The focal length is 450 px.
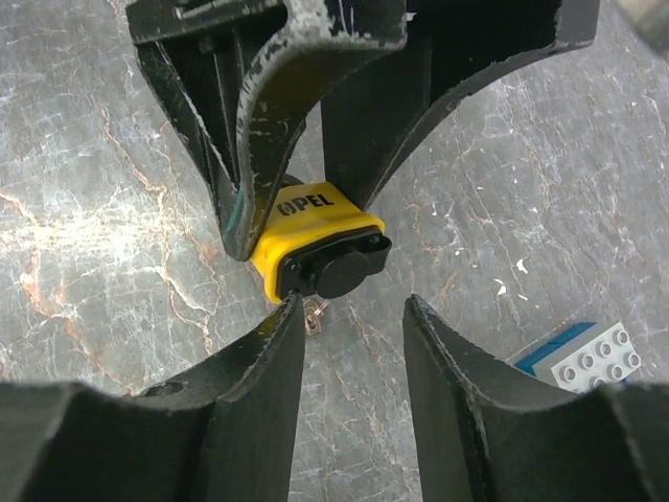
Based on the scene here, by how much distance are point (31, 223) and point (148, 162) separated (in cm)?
6.9

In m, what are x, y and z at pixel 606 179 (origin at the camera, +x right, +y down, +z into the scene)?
(0.223, -0.058, 0.356)

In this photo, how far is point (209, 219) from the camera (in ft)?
0.90

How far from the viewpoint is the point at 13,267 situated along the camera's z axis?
246 millimetres

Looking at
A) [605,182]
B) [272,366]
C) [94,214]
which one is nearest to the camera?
[272,366]

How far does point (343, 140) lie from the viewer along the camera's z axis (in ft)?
0.58

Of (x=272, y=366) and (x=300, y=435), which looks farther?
(x=300, y=435)

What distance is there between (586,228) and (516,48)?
27.8 cm

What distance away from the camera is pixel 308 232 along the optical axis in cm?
15.8

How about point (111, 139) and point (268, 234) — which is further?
point (111, 139)

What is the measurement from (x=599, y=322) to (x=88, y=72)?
0.36 metres

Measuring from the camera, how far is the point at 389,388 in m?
0.28

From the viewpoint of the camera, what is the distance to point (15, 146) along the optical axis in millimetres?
258

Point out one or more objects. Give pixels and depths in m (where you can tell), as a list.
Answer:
- padlock (320,224): 0.162 m
- key (313,315)

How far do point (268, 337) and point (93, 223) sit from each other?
198 mm

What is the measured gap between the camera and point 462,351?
0.09 meters

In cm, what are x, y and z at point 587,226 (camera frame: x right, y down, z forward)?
(19.8, -1.9, 34.2)

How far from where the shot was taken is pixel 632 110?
0.38 metres
